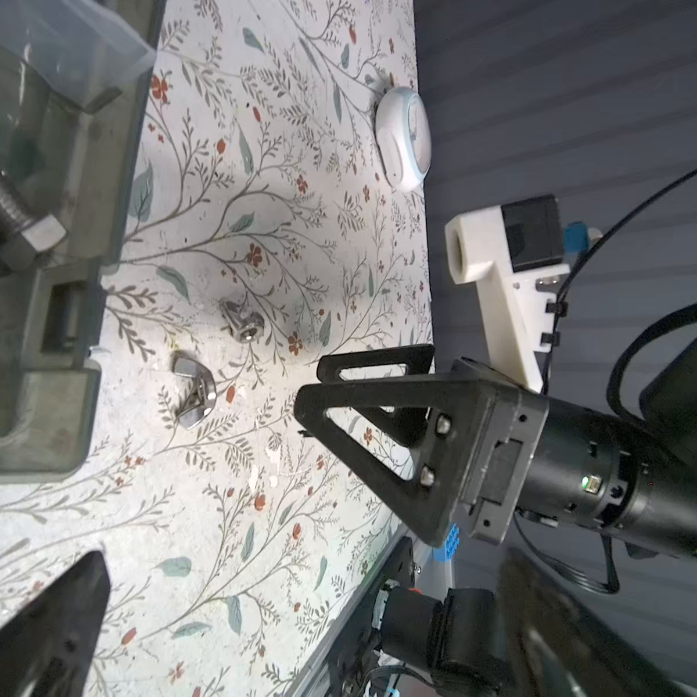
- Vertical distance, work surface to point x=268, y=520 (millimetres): 0
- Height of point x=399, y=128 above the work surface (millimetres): 30
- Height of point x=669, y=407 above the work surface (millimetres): 221
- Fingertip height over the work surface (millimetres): 133
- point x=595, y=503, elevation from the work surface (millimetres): 195
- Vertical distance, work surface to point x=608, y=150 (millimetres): 226
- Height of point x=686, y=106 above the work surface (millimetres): 299
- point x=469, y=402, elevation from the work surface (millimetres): 154
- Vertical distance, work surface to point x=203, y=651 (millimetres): 0
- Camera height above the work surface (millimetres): 187
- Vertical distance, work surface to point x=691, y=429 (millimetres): 227
